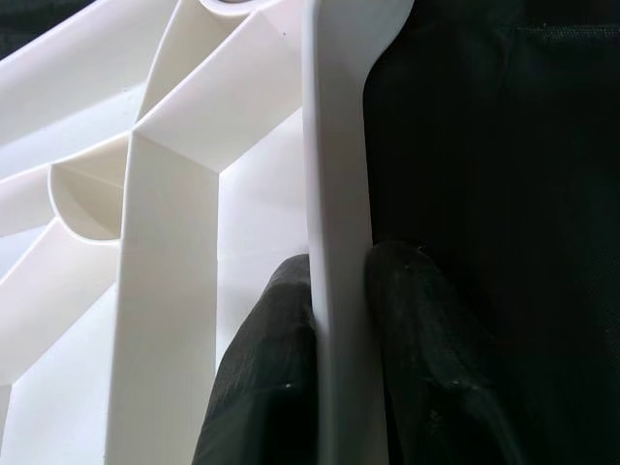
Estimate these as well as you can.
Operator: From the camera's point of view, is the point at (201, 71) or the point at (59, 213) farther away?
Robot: the point at (59, 213)
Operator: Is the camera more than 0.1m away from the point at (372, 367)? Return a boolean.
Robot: false
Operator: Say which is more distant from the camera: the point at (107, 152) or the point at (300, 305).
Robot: the point at (107, 152)
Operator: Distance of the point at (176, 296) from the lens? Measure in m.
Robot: 0.119m
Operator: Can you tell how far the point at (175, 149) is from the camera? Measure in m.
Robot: 0.134m
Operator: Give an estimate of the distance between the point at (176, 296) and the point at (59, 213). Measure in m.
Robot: 0.051m
